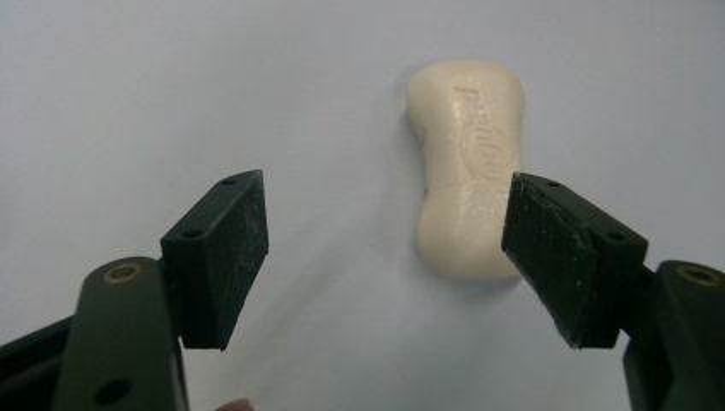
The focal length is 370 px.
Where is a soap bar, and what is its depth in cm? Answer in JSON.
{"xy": [464, 93], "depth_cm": 15.0}
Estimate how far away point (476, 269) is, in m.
0.14
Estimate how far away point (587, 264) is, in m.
0.07
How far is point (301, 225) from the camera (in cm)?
16.6
